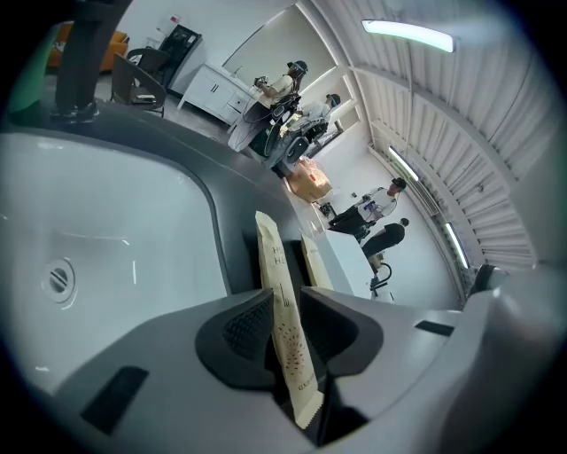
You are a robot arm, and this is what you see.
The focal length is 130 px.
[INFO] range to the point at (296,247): 23 cm.
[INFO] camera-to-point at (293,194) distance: 267 cm.
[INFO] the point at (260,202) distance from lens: 22 cm.
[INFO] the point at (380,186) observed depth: 381 cm.
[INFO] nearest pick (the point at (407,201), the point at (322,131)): The point at (322,131).
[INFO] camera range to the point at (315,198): 304 cm.
